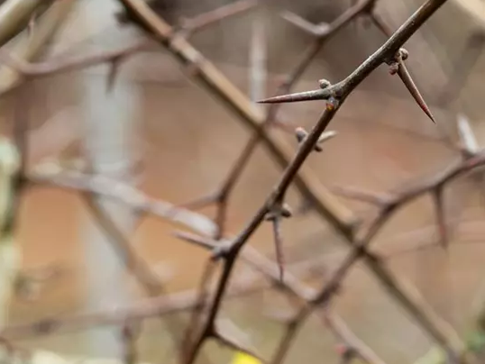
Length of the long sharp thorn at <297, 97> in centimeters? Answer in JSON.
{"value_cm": 1.5}
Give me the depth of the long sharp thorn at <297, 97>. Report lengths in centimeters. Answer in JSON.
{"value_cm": 24.1}
